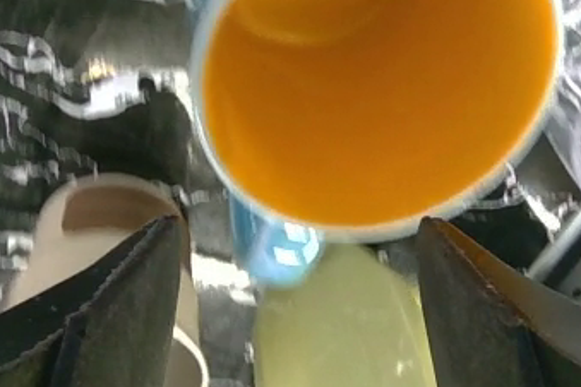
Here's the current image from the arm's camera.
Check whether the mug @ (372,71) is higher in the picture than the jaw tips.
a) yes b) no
a
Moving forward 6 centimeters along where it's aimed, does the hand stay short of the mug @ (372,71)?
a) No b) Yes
b
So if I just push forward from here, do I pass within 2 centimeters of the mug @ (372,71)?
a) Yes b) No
b
